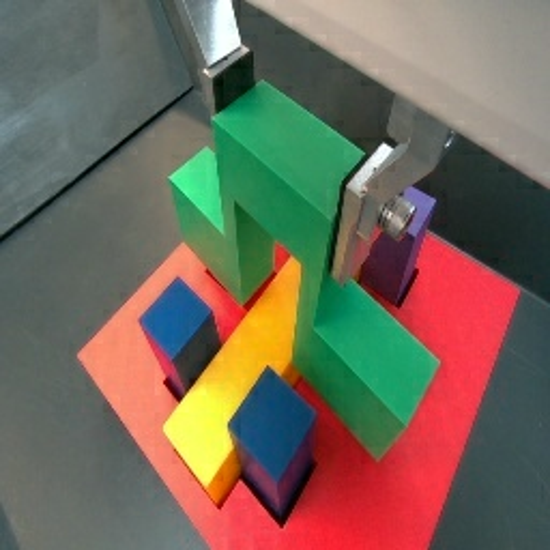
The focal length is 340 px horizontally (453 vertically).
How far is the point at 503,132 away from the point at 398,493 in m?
0.169

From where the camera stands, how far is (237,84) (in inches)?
5.69

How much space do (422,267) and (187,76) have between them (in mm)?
401

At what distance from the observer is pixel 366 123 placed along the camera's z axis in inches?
13.87

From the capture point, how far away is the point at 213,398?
188 mm

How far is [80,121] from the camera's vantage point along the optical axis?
0.419 m

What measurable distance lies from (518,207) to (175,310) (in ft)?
0.935

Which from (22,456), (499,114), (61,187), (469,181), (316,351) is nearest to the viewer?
(499,114)

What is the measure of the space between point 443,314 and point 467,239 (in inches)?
4.71

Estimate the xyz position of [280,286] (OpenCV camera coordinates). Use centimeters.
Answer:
(0.8, 0.6, 22.2)

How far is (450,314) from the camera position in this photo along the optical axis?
0.773ft

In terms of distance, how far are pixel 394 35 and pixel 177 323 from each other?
0.485ft

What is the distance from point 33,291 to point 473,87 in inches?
15.52

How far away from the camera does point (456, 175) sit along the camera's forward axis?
0.303 meters

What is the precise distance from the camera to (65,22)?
41.8 centimetres

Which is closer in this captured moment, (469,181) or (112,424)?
(112,424)

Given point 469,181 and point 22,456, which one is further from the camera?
point 469,181

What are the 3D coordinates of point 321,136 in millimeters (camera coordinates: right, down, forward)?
(21, -42, 135)

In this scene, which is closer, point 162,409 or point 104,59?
point 162,409

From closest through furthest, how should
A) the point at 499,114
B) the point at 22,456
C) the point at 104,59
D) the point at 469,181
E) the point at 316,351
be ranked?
1. the point at 499,114
2. the point at 316,351
3. the point at 22,456
4. the point at 469,181
5. the point at 104,59

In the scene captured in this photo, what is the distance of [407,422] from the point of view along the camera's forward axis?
139mm

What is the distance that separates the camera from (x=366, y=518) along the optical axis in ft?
0.591

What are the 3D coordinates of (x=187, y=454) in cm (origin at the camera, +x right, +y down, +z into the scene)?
(-4.3, 7.1, 17.5)
